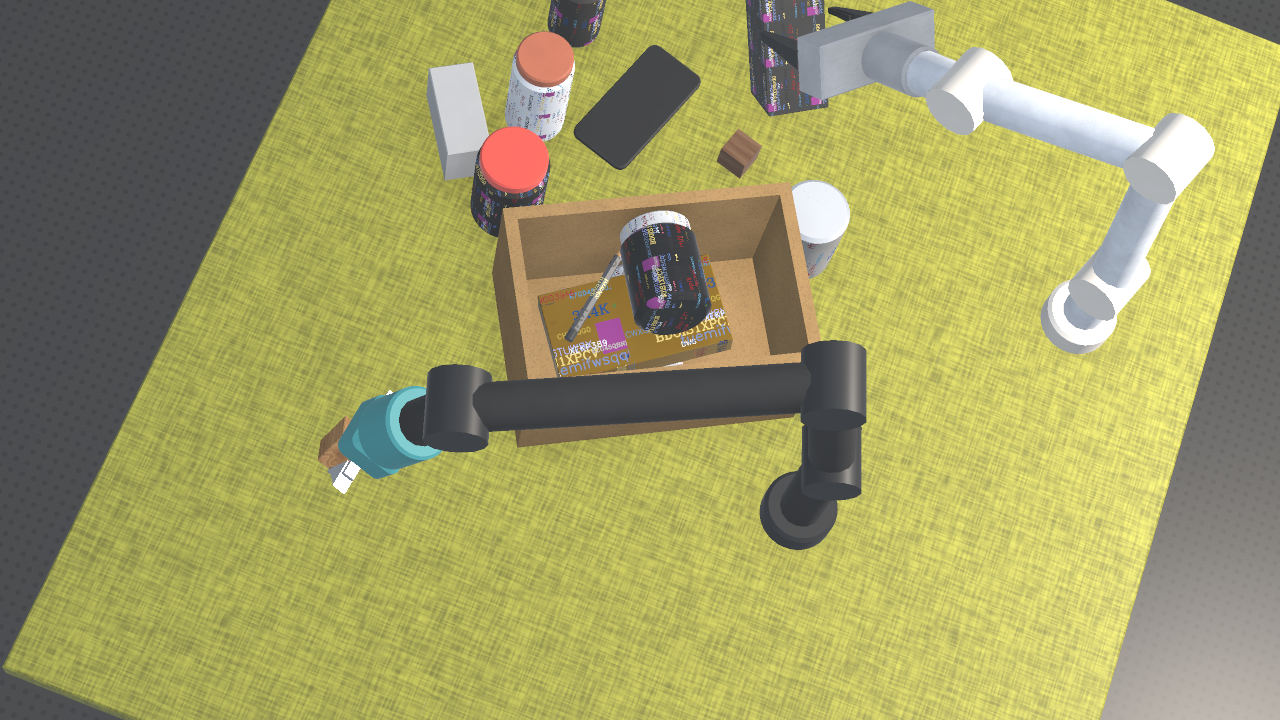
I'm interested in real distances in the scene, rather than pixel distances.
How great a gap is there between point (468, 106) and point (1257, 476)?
4.444 ft

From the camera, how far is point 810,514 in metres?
2.32

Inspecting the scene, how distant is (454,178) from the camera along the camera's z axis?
248.6 cm

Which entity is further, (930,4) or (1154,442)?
(930,4)

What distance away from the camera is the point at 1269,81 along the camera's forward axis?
266.3cm

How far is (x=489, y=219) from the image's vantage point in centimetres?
243.1

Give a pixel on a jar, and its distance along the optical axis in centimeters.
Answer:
(540,84), 238.6 centimeters

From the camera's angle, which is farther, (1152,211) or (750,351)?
(750,351)

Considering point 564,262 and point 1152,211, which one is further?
point 564,262

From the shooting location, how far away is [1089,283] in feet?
7.79

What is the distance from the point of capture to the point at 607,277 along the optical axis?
7.683 ft

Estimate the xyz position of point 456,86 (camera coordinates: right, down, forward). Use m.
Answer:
(-0.198, -0.296, 2.454)

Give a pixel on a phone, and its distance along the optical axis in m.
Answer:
[637,107], 2.538 m

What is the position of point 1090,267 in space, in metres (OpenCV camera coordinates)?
(0.474, -0.097, 2.388)

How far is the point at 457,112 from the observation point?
2.44m

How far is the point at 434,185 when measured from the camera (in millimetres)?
2483

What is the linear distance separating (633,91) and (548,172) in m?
0.21

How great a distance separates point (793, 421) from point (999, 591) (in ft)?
0.93

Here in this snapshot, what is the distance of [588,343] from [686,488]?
194 mm
